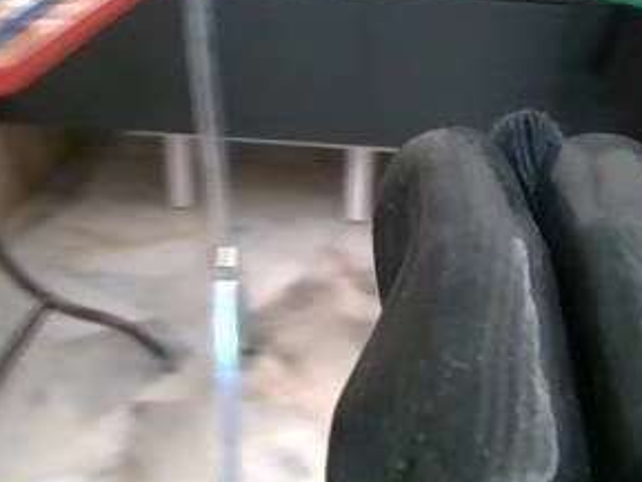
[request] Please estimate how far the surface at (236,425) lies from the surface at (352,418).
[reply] 110 cm
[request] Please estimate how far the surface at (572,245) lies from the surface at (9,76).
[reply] 67 cm
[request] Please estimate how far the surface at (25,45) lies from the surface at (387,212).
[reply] 68 cm
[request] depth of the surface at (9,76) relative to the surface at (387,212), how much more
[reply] About 59 cm.
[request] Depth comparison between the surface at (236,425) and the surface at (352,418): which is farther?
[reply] The surface at (236,425), I'd say.
